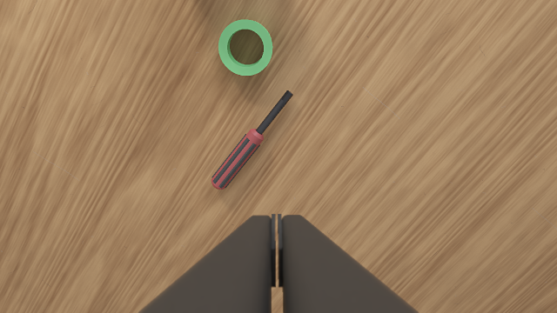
Euclidean the screwdriver at (x=246, y=148)–the spot at pixel (x=73, y=200): 20 centimeters
distance from camera to the screwdriver at (x=246, y=148): 35 centimeters
distance camera to the spot at pixel (x=73, y=200): 38 centimeters
camera-nearest of the spot at pixel (x=515, y=243) and the spot at pixel (x=91, y=54): The spot at pixel (x=91, y=54)
the spot at pixel (x=400, y=86) depth: 35 centimeters
